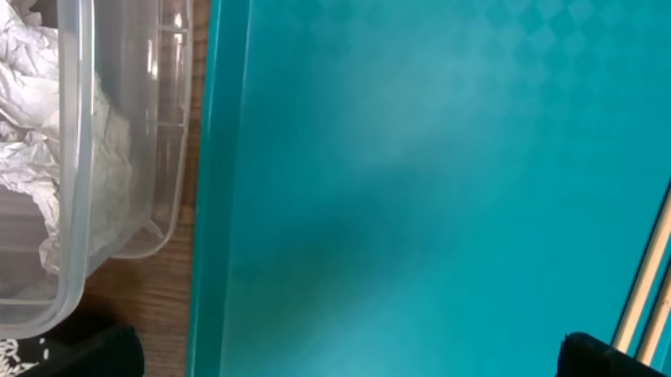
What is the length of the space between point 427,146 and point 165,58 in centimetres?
14.2

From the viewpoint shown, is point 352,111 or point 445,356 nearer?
point 352,111

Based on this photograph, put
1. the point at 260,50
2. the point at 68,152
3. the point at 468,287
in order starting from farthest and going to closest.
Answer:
the point at 468,287, the point at 260,50, the point at 68,152

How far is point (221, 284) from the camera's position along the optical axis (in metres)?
0.243

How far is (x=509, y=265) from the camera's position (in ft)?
0.813

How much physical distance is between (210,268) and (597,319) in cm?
22.8

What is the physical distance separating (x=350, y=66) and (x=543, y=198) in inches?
5.11

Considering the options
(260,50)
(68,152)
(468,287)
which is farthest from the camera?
(468,287)

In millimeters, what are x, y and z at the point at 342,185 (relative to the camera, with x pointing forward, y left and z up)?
(238, -4, 2)

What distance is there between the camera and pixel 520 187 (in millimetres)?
240

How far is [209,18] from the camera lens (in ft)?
0.718

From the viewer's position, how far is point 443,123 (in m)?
0.233

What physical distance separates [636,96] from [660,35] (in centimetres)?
3.3

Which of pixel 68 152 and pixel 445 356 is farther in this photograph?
pixel 445 356

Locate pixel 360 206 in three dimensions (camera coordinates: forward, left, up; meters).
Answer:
(0.240, -0.014, -0.010)

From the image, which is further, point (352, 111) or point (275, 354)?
point (275, 354)

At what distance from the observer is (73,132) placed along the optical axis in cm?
12.9

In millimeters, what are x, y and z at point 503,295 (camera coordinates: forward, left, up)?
(251, -98, -63)

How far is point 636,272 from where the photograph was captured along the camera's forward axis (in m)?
0.251

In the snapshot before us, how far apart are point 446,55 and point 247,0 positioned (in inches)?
4.13

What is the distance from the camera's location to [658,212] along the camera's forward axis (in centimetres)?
24.4

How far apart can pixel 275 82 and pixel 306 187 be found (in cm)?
5.7

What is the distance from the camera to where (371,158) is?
23.6cm
